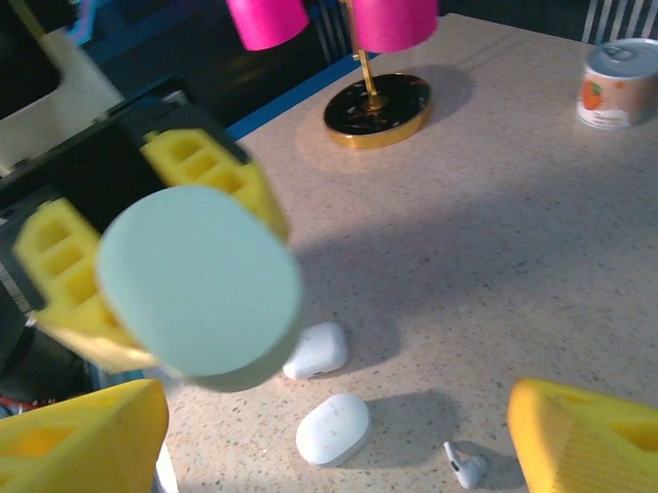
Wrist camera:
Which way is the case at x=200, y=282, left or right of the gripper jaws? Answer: Left.
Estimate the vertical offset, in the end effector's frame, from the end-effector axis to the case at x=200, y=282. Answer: Up by 2.3 cm.
